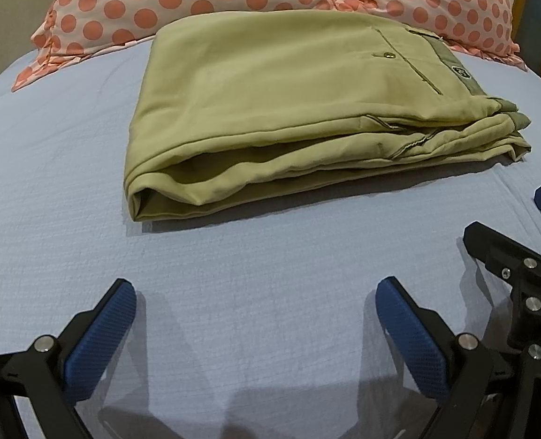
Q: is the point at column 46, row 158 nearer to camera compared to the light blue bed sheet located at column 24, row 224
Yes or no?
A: no
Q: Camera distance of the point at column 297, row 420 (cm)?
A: 9.0 cm
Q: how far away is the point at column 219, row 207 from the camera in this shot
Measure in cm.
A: 13.6 cm
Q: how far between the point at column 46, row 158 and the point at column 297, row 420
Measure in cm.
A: 22.7 cm
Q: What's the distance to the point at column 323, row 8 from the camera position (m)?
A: 0.332 m
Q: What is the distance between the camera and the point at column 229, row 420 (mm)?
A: 88 mm
